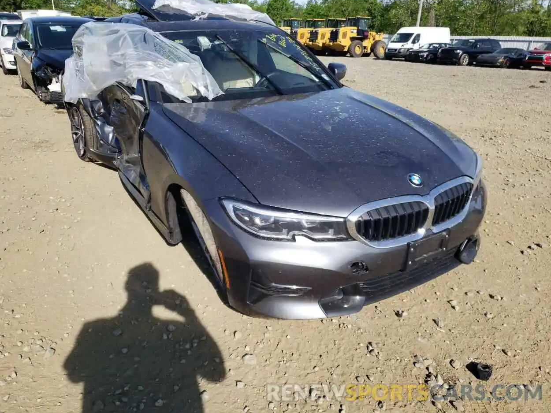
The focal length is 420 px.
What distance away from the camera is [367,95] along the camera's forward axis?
12.0 feet

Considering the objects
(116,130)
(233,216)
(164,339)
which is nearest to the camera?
(233,216)

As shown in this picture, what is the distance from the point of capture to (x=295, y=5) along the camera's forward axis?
79713mm

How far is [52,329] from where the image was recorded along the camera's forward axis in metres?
2.47

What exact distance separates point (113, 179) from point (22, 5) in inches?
2958

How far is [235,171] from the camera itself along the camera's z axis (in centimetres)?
217

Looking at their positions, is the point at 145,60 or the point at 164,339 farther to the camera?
the point at 145,60

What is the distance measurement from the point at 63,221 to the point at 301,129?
2.38m

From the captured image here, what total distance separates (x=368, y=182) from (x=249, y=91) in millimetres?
1501

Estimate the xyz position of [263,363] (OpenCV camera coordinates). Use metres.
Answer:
(-0.06, 0.86, 2.29)

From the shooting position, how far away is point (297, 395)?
6.96 feet

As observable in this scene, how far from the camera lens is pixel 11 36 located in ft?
40.0

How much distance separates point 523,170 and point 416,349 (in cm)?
357

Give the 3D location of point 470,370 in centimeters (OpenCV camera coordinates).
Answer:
(106, 89, 225)

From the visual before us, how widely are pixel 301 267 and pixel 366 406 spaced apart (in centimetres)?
77

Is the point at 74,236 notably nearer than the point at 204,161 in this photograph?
No

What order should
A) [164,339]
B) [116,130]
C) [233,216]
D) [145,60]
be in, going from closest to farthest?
[233,216]
[164,339]
[145,60]
[116,130]

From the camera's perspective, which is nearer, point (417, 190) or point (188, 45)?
point (417, 190)

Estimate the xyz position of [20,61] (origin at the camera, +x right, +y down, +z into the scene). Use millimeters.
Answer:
(-5396, -3065, 8799)

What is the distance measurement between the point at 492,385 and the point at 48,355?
94.1 inches

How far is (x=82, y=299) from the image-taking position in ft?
8.96

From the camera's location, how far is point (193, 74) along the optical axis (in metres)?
3.05

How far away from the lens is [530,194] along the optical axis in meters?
4.31
